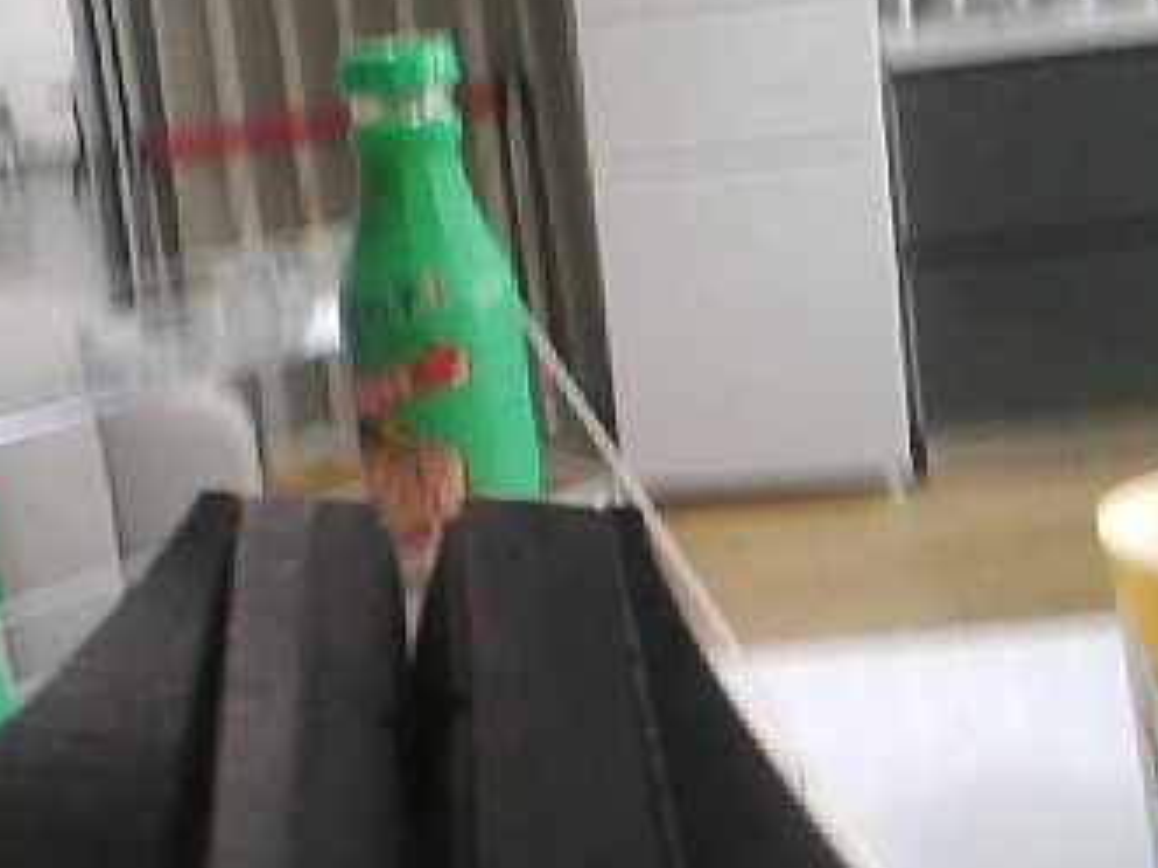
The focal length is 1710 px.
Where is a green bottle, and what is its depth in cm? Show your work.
Location: (428, 292)
Opposite edges: (341, 304), (510, 277)
Span in the image = sqrt((510 - 341)**2 + (304 - 277)**2) = 171 px
Physical span ~ 5.9 cm
Depth = focal length * physical span / span in the image = 1710 * 5.9 / 171 = 59.0 cm
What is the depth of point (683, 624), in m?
0.098
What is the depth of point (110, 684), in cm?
8.9
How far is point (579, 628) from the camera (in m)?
0.096
